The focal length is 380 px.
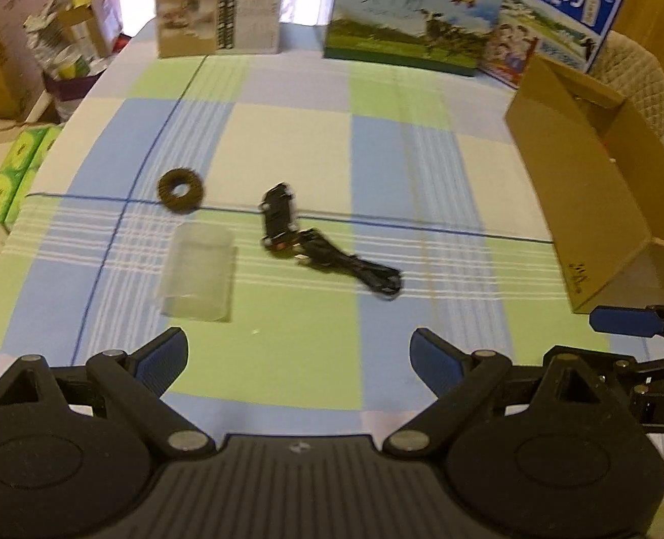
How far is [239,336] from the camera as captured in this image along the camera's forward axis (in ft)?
0.922

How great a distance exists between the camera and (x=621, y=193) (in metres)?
0.281

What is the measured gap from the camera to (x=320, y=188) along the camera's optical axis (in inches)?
14.83

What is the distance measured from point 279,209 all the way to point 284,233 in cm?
2.7

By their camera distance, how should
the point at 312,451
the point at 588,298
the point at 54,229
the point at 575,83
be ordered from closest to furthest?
the point at 312,451 → the point at 54,229 → the point at 588,298 → the point at 575,83

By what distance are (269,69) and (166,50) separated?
0.528ft

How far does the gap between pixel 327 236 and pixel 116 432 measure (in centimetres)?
29.9

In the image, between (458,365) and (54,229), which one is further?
(54,229)

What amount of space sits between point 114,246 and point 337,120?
298mm

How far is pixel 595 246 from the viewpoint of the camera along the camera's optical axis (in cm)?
32.3

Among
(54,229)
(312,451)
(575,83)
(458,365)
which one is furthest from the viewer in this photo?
(575,83)

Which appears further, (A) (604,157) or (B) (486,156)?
(B) (486,156)

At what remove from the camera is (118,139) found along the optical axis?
14.32 inches

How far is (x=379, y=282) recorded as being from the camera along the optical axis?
0.316 m

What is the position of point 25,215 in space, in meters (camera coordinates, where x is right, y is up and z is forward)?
(-0.313, 0.050, 0.291)

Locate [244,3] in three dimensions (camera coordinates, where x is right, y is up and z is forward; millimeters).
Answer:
(-115, 368, 421)

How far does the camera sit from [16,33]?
61.8 cm

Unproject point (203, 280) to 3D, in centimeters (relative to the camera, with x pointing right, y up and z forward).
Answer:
(-10.4, -0.9, 29.7)

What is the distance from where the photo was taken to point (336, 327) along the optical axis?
300mm

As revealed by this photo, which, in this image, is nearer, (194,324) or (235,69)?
(194,324)

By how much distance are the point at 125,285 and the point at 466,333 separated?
0.967 ft

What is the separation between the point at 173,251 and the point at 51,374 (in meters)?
0.246

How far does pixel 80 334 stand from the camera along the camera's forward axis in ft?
0.821
